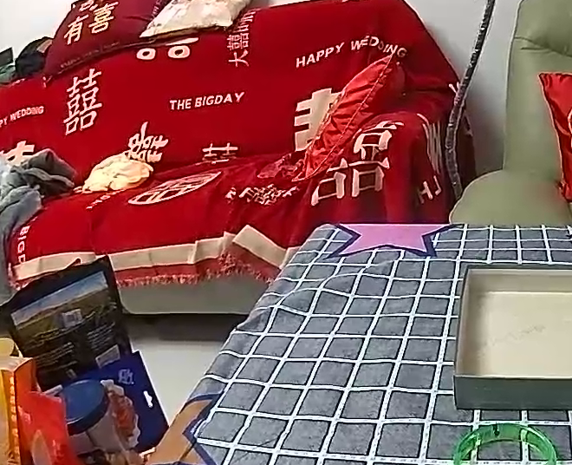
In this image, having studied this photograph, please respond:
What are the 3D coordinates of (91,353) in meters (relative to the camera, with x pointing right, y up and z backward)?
(-0.297, -0.161, -0.746)

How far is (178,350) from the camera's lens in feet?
5.19

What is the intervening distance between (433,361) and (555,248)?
298mm

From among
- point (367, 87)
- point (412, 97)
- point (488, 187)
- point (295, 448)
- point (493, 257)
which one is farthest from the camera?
point (412, 97)

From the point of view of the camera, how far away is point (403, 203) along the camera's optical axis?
3.788 feet

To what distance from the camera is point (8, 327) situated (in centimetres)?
69.6

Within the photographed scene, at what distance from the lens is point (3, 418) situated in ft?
1.95

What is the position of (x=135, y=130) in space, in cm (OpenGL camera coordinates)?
(-61.4, 41.0, -206.2)

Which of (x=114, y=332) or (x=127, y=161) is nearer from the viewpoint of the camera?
(x=114, y=332)

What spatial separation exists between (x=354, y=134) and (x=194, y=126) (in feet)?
3.00

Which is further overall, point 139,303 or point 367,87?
point 139,303

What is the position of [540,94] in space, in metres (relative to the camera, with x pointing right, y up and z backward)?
(0.656, 0.394, -1.298)

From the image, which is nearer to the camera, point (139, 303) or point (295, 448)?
point (295, 448)

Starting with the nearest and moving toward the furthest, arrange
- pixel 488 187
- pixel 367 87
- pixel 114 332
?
pixel 114 332
pixel 488 187
pixel 367 87

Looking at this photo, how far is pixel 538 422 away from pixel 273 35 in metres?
1.72

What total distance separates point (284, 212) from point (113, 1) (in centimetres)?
142.1

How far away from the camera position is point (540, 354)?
0.45 metres

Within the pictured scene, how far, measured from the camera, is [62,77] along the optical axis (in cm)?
221.1

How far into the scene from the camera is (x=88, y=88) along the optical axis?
2.15 meters

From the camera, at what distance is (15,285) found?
1.70m

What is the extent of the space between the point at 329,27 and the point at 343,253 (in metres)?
1.26

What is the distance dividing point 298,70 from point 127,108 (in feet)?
2.39

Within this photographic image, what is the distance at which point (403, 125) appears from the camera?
1166 millimetres
